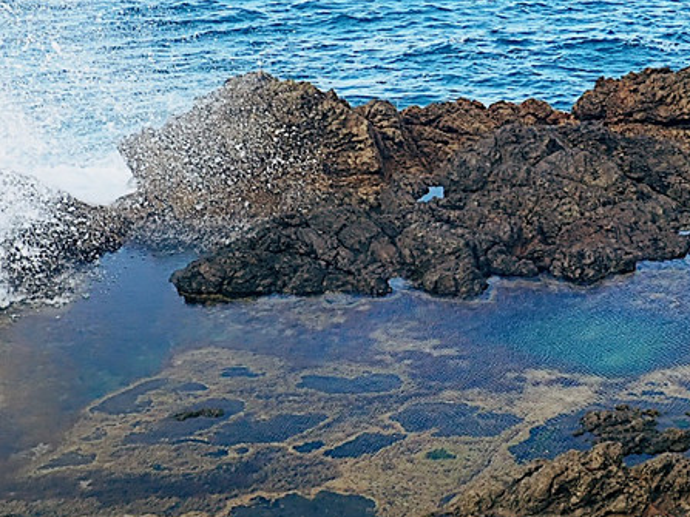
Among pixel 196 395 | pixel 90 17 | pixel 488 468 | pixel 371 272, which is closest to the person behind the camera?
pixel 488 468

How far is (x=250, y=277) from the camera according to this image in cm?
1652

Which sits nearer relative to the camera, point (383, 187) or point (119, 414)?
point (119, 414)

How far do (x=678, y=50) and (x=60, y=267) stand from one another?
20814 millimetres

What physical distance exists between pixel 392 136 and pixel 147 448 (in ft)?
36.1

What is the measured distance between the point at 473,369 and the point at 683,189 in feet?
23.7

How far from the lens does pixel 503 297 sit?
15882 millimetres

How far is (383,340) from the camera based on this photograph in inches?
579

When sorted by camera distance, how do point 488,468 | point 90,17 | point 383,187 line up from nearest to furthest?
point 488,468
point 383,187
point 90,17

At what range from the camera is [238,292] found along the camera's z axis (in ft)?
53.8

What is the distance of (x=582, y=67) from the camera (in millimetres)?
30113

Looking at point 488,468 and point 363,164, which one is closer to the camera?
point 488,468

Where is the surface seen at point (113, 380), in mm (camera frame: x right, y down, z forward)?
(-2873, 1537, 14161)

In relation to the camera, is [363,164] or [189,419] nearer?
[189,419]

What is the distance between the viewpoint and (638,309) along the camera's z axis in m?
15.0

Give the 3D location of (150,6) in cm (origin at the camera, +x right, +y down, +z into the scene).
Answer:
(-661, -875, 3826)

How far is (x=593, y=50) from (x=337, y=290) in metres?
18.4

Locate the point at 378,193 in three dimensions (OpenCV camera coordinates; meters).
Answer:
(0.65, -1.20, 19.72)

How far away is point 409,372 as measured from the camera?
45.1 ft

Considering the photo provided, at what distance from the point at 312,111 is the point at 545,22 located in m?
16.8

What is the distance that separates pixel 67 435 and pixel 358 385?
3413 millimetres

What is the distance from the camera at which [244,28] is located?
35.4 meters

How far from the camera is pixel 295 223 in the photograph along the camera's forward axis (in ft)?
58.1
